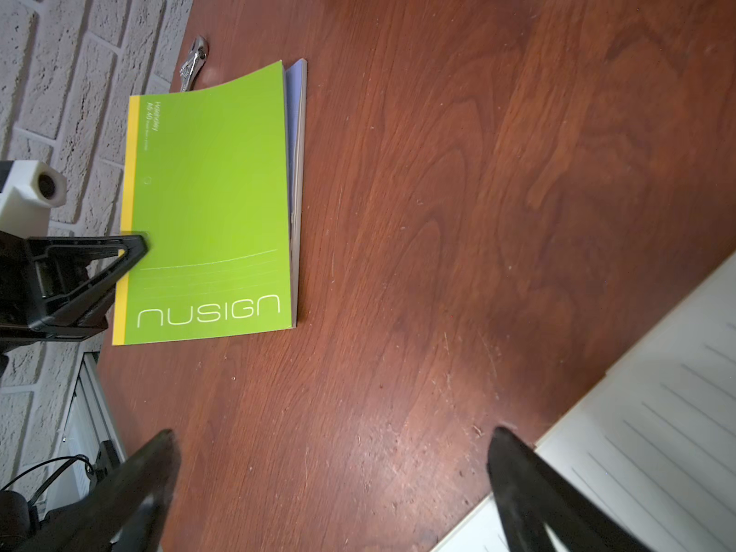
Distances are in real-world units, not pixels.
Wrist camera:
how far the point at (x=13, y=55) from the point at (x=61, y=308)

40.4 cm

Which of the point at (x=74, y=272) and the point at (x=13, y=55) is at the greater distance from the camera?

The point at (x=13, y=55)

How far from the camera would you say the point at (x=652, y=172) is?

12.6 cm

the depth at the point at (x=630, y=527)?

11.3 cm

how much farther is the point at (x=56, y=431) compared to the point at (x=220, y=421)

25.1 cm

distance camera the point at (x=61, y=308)

21.5 cm

Give an estimate of the distance between the point at (x=652, y=172) and the point at (x=56, y=431).

81.9 cm

Estimate the real-world distance between the point at (x=220, y=421) and the point at (x=630, y=527).

25.5 cm

